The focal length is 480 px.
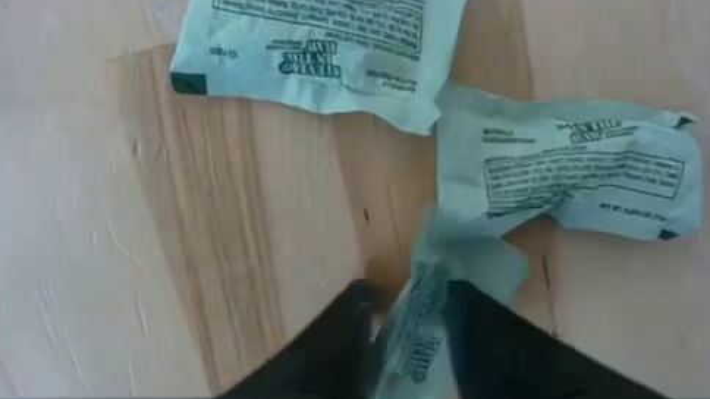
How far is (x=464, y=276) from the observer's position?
0.312ft

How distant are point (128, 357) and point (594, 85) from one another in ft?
0.37

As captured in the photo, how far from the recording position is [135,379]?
106 mm

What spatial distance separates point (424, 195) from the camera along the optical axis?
0.10 metres

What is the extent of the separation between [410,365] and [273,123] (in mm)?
57

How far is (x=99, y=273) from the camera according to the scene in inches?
4.01

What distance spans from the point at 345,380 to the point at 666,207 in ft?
0.24

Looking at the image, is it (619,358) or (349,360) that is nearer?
(349,360)

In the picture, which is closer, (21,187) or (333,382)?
(333,382)

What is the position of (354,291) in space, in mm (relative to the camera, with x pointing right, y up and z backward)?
(0, -19, -97)

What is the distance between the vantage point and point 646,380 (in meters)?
0.10

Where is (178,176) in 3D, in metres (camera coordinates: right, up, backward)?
(-0.036, 0.005, -0.098)

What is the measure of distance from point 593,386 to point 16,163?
0.11m

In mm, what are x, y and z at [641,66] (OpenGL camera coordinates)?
(56, 26, -91)

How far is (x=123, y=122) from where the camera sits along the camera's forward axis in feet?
0.32

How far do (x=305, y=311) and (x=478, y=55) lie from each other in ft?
0.21

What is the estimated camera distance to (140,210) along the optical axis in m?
0.10

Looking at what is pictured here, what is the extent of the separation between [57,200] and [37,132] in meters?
0.01

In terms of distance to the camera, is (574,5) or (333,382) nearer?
(333,382)

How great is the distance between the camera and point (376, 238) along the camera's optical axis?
99 mm

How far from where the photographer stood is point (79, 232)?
10.0 cm
